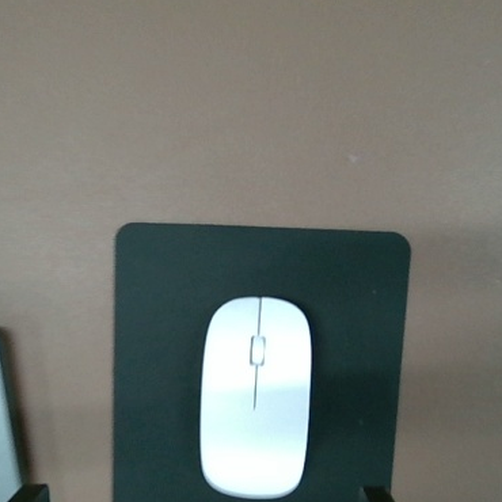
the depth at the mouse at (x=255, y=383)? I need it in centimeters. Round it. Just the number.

29

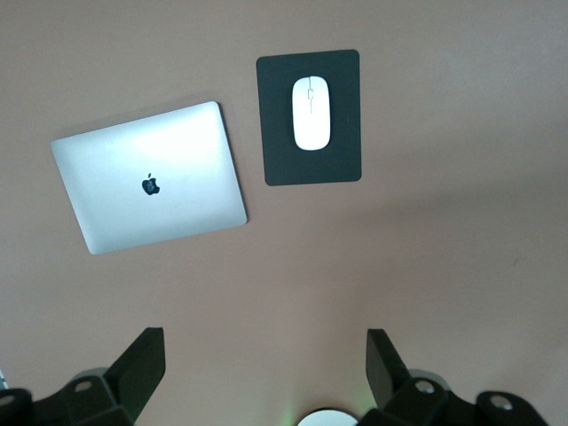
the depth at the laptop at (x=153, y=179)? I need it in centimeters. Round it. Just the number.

59

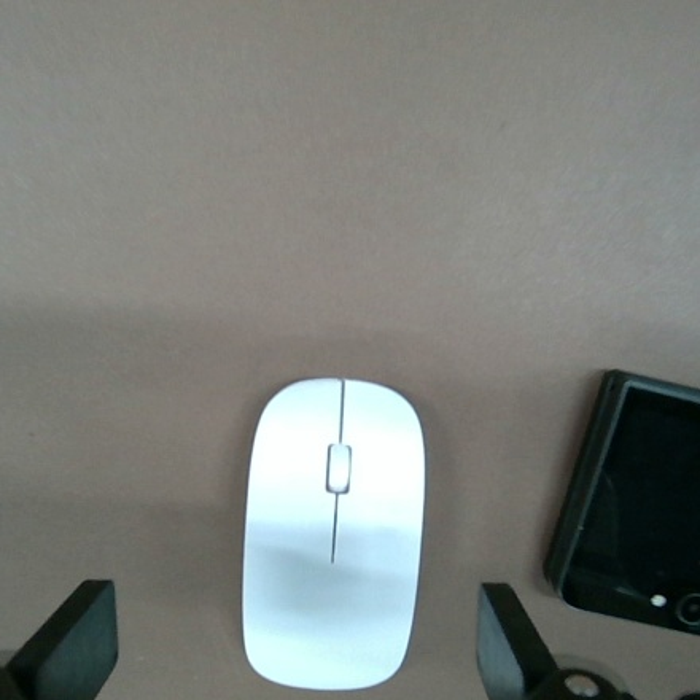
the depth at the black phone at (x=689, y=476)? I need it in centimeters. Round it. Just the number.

20

